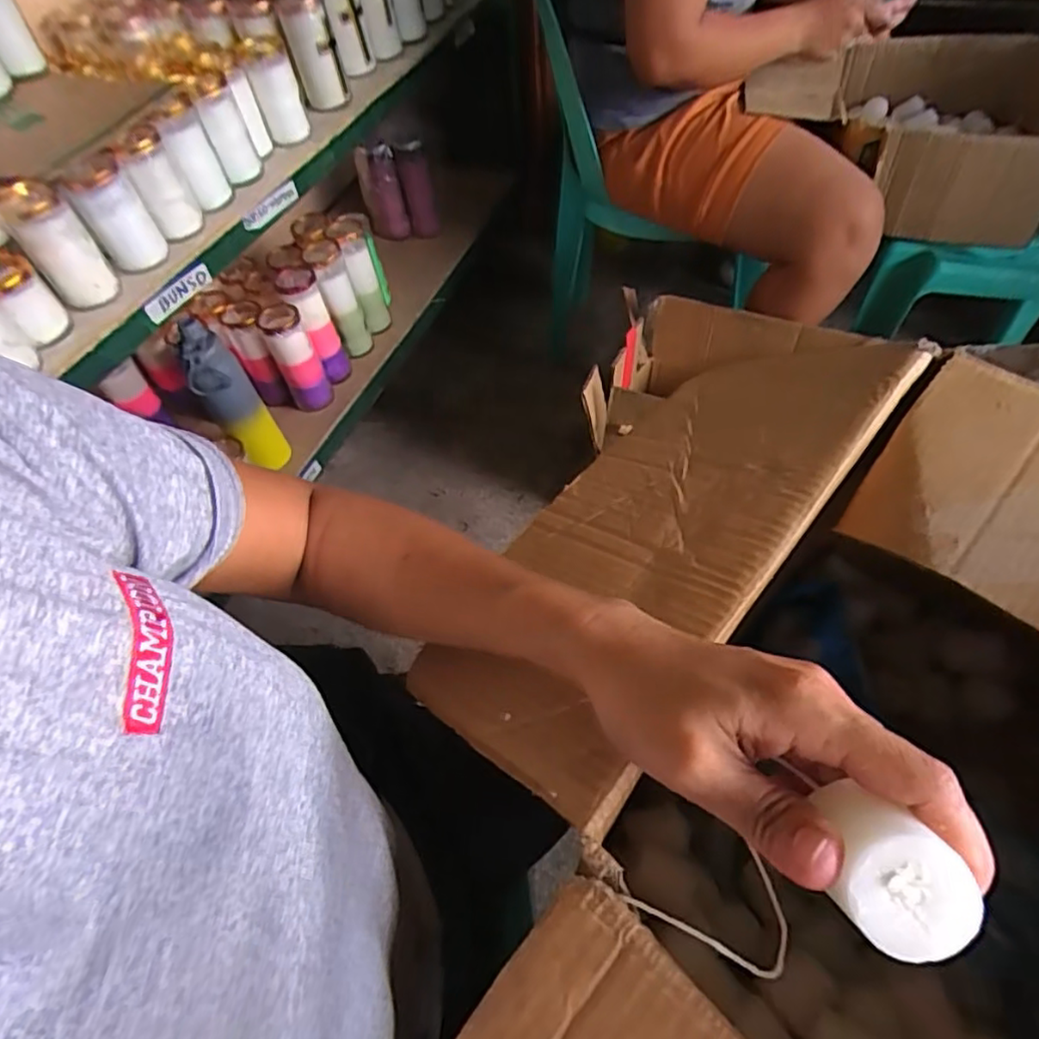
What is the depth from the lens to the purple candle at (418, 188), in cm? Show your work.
Edge pixels: (406, 142), (429, 237)
True span across the view: about 23.4 cm
Span in pixels = sqrt((429 - 406)^2 + (237 - 142)^2) = 98 px
Focal length: about 630 px
Distance = focal length * true span / span in pixels = 630 * 23.4 / 98 = 150.4 cm
